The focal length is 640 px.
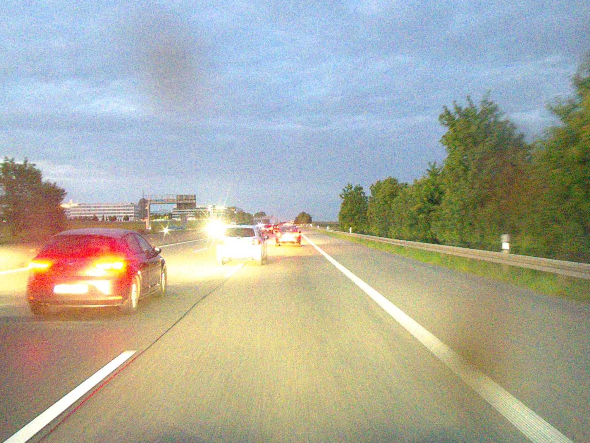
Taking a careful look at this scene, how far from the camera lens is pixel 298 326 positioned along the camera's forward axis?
999 cm

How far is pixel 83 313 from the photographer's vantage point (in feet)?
29.0

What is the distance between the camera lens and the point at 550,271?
605 inches

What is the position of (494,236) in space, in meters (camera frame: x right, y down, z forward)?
(9.10, 0.65, 29.03)

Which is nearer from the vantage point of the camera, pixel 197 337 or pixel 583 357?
pixel 583 357

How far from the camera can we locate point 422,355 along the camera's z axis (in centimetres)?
763

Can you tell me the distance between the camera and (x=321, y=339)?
8.69 meters

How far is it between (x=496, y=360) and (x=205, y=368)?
131 inches

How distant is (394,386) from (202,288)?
33.1ft

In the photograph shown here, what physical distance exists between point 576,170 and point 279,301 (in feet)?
39.0

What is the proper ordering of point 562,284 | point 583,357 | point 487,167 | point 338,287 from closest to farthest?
point 583,357 → point 562,284 → point 338,287 → point 487,167

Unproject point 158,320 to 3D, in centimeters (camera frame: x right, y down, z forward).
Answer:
(-222, 153, 1039)

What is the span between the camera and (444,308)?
1206 cm

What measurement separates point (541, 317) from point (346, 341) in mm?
4191

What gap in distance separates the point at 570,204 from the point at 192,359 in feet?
53.2

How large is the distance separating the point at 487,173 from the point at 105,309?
25.5 meters

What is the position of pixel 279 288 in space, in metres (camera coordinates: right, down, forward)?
(-0.39, 1.59, 15.86)

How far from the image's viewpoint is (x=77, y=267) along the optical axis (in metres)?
8.94

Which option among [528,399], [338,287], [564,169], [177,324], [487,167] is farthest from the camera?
[487,167]

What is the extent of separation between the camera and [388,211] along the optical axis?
58.4 m

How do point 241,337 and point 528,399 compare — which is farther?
point 241,337

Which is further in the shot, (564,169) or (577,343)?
(564,169)

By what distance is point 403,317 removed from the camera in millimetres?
10807
